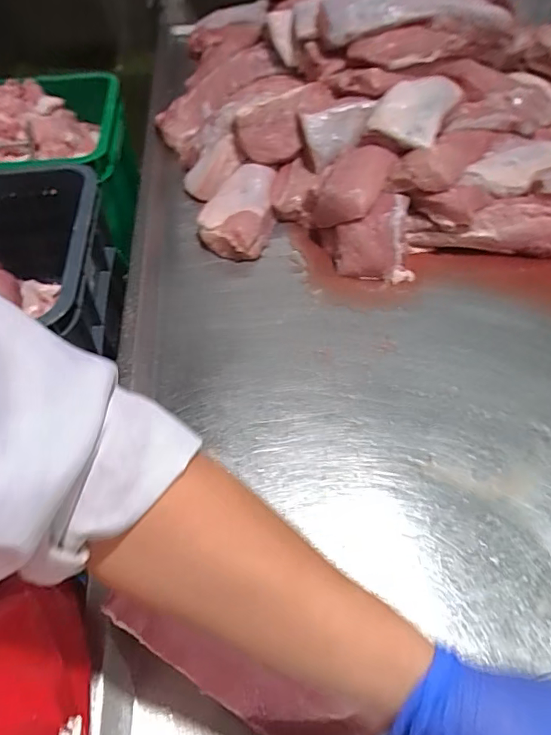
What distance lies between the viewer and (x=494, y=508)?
561 mm

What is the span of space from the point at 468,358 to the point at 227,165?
0.61 m

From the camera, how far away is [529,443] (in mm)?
617

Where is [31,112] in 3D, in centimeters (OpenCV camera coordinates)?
(-44.8, -46.7, 88.2)

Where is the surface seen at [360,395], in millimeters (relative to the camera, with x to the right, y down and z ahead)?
(119, 39, 674)

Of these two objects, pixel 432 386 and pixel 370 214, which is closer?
pixel 432 386

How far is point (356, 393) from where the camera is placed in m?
0.68

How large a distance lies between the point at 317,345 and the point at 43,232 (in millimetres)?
492

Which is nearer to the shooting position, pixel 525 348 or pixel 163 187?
pixel 525 348

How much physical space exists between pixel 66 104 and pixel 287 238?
1.702 feet

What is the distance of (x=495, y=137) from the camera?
0.95 m

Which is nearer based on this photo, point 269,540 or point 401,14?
point 269,540

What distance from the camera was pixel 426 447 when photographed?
612 mm

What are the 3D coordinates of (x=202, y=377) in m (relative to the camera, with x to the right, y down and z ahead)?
(-0.104, 0.015, 0.683)

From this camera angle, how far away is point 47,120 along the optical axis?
0.88 meters

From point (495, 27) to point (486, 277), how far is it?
52.1 cm

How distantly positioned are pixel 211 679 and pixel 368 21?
41.42 inches

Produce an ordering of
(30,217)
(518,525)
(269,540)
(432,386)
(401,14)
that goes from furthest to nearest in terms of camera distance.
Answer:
(401,14) → (30,217) → (432,386) → (518,525) → (269,540)

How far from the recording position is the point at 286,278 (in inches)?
33.52

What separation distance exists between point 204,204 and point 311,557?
838 millimetres

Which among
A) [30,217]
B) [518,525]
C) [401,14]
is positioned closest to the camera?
[518,525]

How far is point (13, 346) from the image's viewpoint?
9.45 inches

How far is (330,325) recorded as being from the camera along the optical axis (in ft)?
2.53
